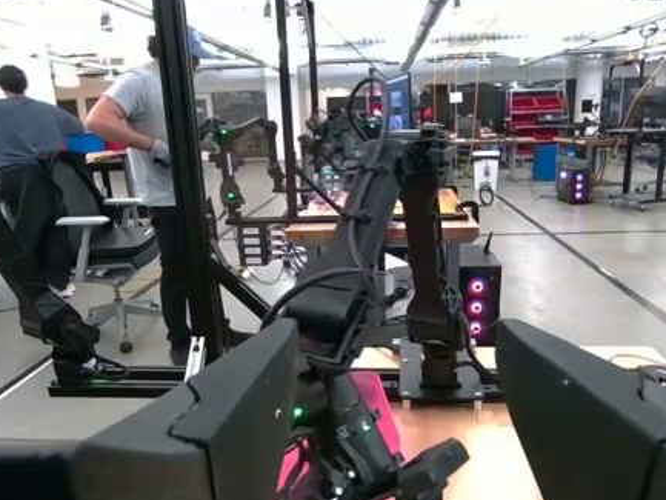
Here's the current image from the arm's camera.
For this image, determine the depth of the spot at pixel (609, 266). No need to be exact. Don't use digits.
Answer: Twelve feet
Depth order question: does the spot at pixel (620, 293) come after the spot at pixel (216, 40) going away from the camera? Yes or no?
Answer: No
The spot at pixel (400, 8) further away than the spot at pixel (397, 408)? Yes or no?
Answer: Yes
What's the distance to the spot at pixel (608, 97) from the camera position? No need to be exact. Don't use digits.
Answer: Seventeen feet
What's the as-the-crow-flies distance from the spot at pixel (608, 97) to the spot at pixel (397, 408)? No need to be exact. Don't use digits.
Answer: Nineteen feet
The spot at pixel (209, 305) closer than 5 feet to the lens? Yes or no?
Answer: Yes
